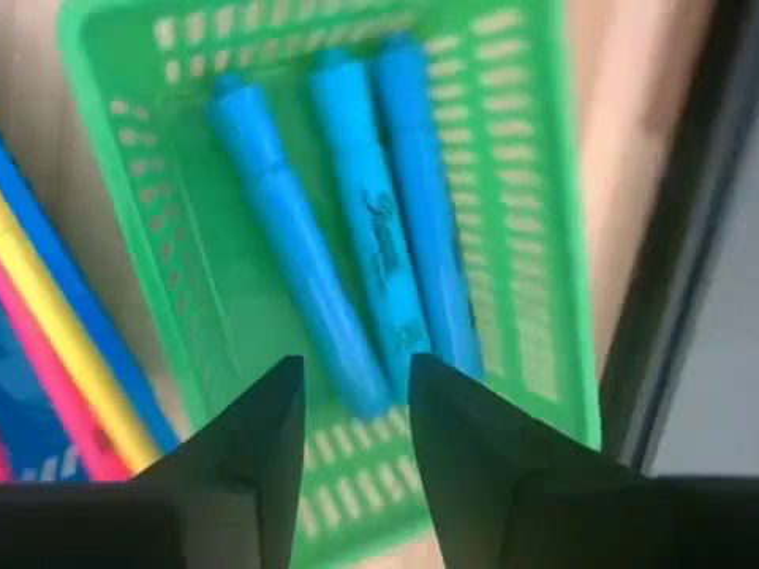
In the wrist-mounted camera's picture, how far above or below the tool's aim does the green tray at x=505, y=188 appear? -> The up/down offset of the green tray at x=505, y=188 from the tool axis, in the gripper's own frame, is 30 millimeters up.
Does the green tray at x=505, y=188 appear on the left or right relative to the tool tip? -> From the hand's current position, the green tray at x=505, y=188 is to the right.
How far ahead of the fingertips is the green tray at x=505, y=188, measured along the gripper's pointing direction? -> For the fingertips to be even with the green tray at x=505, y=188, the arm must advance 57 millimeters.
